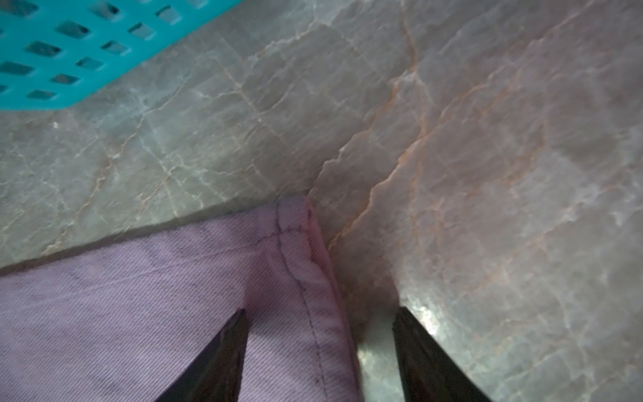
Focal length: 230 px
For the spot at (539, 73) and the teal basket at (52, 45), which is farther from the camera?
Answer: the spot at (539, 73)
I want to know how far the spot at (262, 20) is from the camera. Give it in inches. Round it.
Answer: 4in
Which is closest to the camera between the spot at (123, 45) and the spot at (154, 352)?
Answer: the spot at (123, 45)
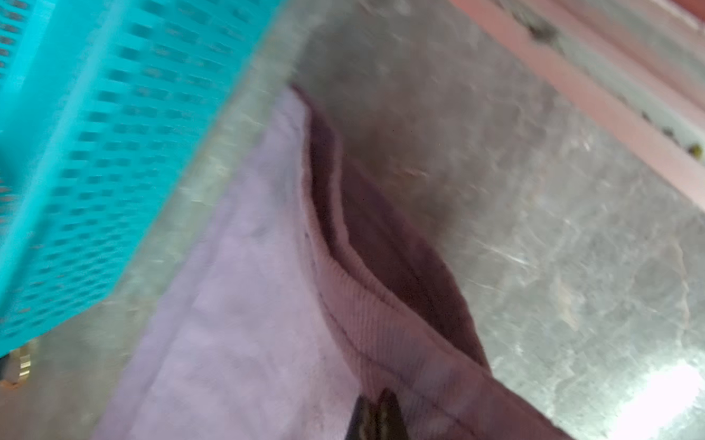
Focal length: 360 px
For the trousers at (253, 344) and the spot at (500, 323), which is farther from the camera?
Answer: the trousers at (253, 344)
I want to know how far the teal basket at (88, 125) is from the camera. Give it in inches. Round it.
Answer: 6in
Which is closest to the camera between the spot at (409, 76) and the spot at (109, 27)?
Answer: the spot at (109, 27)
